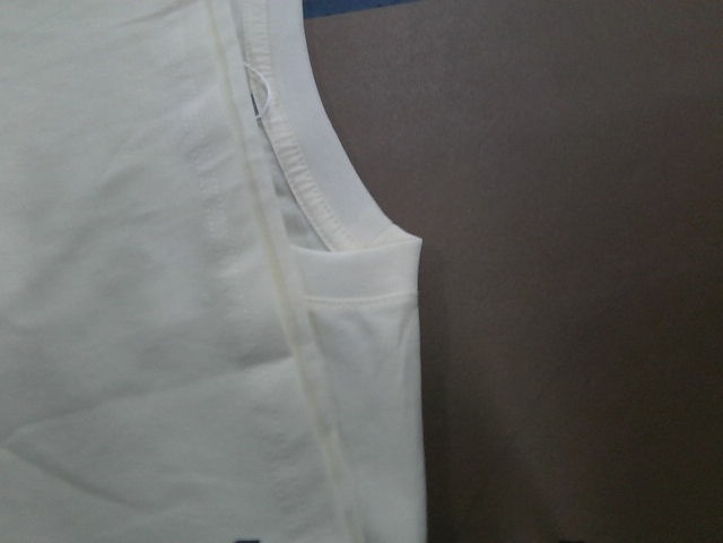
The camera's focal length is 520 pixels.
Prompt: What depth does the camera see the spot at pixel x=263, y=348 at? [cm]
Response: Around 20.3 cm.

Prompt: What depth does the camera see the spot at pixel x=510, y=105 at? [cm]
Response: Around 23.5 cm.

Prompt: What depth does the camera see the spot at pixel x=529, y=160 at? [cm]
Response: Around 22.9 cm.

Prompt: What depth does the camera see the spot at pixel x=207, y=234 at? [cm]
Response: Around 21.4 cm.

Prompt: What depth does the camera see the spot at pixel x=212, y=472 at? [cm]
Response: Around 19.3 cm.

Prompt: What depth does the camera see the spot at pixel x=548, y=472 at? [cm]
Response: Around 19.7 cm.

